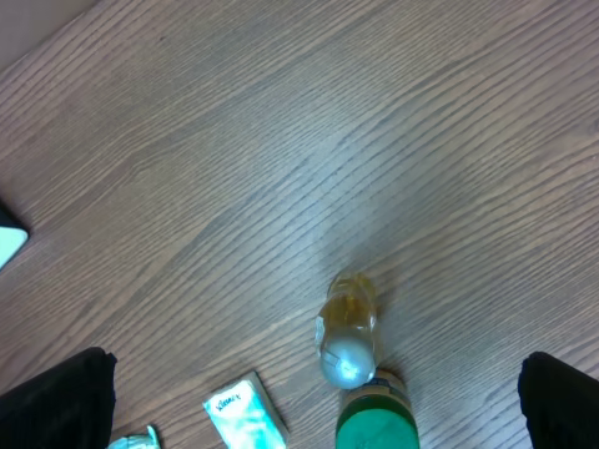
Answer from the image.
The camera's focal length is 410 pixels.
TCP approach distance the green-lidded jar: 6 in
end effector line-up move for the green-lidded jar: right by 1 in; down by 8 in
